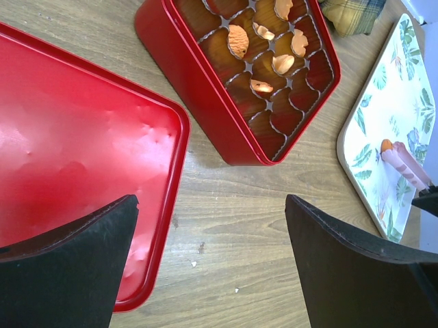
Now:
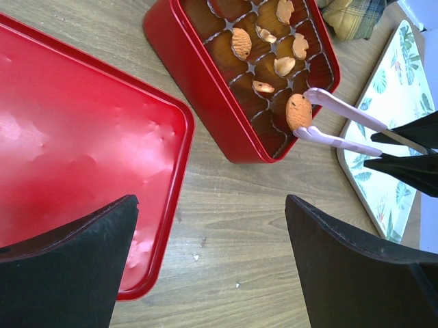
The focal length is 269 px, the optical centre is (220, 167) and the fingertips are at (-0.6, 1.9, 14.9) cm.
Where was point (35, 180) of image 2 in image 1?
[24, 188]
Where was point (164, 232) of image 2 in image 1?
[160, 239]
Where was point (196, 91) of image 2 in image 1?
[191, 92]
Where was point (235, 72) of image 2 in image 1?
[231, 71]
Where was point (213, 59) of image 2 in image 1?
[208, 58]
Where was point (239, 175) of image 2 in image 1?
[237, 178]
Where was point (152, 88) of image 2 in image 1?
[144, 90]
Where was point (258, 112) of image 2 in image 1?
[256, 113]
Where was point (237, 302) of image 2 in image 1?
[236, 307]
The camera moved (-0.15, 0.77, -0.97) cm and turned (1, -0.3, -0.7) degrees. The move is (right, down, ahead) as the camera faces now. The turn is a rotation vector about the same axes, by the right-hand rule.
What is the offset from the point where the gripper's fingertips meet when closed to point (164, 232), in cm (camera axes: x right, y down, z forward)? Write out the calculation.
In image 1: (160, 239)
Lens distortion: small
Corrected for the turn = (160, 239) rotated by (-1, 0.3, 0.7) degrees = (160, 243)
Shift in y = 243 - 232 = 11 px
Pixels from centre = 243 - 167 = 76 px
Depth = (focal length * move down - pixels from centre * move ahead) / shift = (269 * 0.77 - 76 * (-0.97)) / 11 = (207.13 - (-73.72)) / 11 = 280.85 / 11 = 25.5 cm
Right of the camera: about -5.4 cm
Down from the camera: about 6.3 cm
Offset = (right, down, depth) - fingertips = (-5.4, 6.3, 25.5) - (-0.6, 1.9, 14.9) = (-4.8, 4.4, 10.6) cm
Between the fingers? no
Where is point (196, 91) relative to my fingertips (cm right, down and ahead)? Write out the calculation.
In image 1: (191, 92)
Lens distortion: small
Corrected for the turn = (191, 92) rotated by (-1, 0.3, 0.7) degrees = (193, 97)
Shift in y = 97 - 91 = 6 px, too small to triangulate
Estimated depth: about 25.8 cm
Right of the camera = (x - centre x) * depth / focal length = (196 - 220) * 25.8 / 269 = -2.3 cm
Down from the camera = (y - centre y) * depth / focal length = (91 - 167) * 25.8 / 269 = -7.3 cm
Offset = (right, down, depth) - fingertips = (-2.3, -7.3, 25.8) - (-0.6, 1.9, 14.9) = (-1.7, -9.2, 10.9) cm
Between the fingers? no
